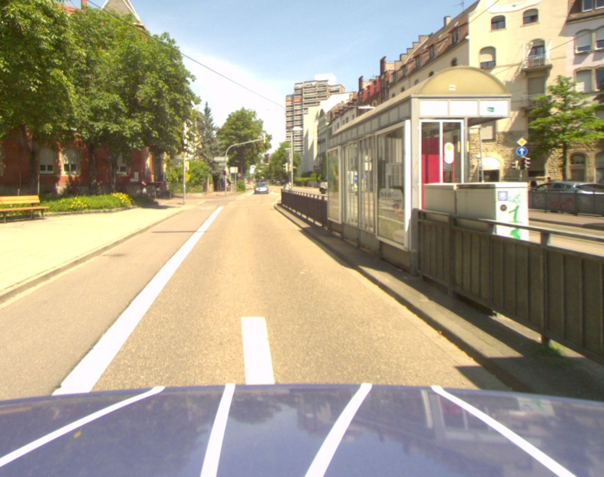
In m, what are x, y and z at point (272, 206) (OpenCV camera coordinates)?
(-2.04, -2.08, 25.64)

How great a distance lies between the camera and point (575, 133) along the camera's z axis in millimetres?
34359

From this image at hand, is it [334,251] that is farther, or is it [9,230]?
[9,230]

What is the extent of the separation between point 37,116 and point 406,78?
4866 centimetres

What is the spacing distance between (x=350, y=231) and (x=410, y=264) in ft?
10.2

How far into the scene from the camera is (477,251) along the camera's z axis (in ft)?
14.8

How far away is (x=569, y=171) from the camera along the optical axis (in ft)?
128

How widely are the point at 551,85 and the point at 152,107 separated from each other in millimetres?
35510

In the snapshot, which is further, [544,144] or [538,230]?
[544,144]

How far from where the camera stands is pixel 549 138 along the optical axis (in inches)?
1381

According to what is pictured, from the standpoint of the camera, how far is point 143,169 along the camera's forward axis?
3687 cm

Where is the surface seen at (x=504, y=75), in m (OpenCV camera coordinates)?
(18.40, -15.36, 39.67)

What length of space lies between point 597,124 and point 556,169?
19.9ft

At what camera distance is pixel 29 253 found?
26.2 ft

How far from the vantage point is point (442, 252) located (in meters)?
5.19

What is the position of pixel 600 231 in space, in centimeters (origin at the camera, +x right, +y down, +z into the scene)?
(817, -33, 1312)

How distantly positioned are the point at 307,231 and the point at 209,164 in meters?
46.9

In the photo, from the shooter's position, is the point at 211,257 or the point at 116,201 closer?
the point at 211,257

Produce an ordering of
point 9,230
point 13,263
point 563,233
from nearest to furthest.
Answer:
point 13,263, point 9,230, point 563,233

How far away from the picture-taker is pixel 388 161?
6.52 metres

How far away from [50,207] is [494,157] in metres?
38.9

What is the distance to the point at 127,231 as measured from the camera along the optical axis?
40.0 ft

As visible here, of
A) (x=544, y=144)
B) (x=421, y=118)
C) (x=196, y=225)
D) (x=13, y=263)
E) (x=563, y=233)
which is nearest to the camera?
(x=421, y=118)
